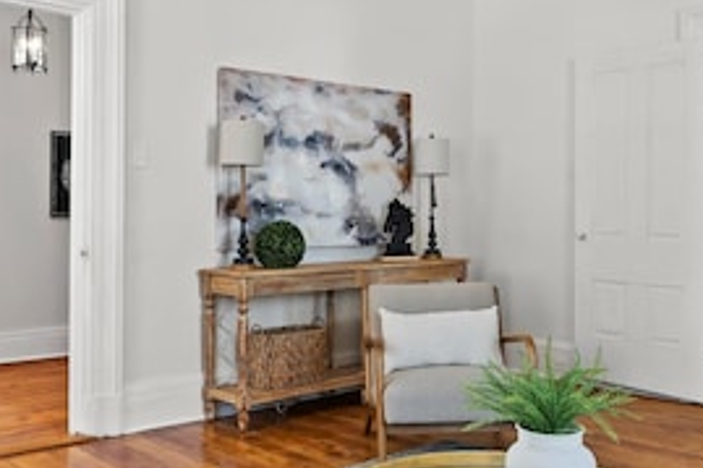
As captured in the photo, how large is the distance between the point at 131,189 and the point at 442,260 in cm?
196

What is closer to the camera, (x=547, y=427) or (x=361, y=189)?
(x=547, y=427)

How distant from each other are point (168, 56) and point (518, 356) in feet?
9.06

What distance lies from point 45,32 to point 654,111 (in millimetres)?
3963

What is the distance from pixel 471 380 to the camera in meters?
3.55

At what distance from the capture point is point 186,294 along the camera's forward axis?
172 inches

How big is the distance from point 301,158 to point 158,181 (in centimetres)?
91

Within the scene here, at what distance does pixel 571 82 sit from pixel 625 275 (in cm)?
124

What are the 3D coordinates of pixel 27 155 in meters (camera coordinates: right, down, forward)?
(-2.32, -0.56, 6.11)

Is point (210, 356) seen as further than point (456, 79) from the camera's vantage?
No

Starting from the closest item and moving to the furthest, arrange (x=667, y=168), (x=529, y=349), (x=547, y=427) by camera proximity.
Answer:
(x=547, y=427) → (x=529, y=349) → (x=667, y=168)

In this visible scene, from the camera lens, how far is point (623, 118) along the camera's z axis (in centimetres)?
513

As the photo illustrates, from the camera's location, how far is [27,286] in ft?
20.1

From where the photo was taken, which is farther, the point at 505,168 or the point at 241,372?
the point at 505,168

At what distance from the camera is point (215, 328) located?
4405mm

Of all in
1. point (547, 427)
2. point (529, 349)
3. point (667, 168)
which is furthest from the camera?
point (667, 168)

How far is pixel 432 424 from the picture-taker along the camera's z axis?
11.7 feet

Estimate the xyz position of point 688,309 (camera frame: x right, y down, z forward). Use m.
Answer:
(1.86, 0.42, 4.87)

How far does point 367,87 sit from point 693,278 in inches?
84.4

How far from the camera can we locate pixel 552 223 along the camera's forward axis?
18.1 ft

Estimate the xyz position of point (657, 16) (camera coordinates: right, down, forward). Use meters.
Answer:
(1.74, -1.24, 4.99)

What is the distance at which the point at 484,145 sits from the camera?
585 centimetres

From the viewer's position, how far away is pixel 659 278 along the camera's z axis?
4.98 meters
